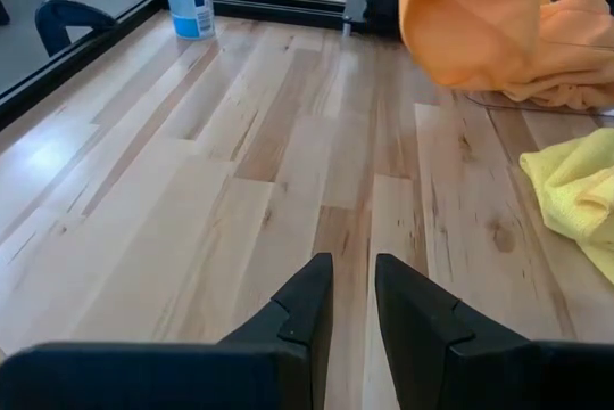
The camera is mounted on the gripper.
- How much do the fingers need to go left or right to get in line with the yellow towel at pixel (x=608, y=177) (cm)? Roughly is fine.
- 18 centimeters right
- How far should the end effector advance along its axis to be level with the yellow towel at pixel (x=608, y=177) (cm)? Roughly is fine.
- 14 centimeters
